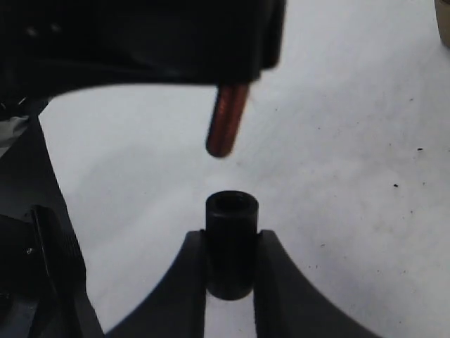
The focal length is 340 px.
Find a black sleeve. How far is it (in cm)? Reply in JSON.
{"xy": [232, 246], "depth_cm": 10.7}
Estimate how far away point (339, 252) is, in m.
0.248
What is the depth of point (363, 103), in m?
0.285
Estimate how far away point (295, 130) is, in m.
0.310
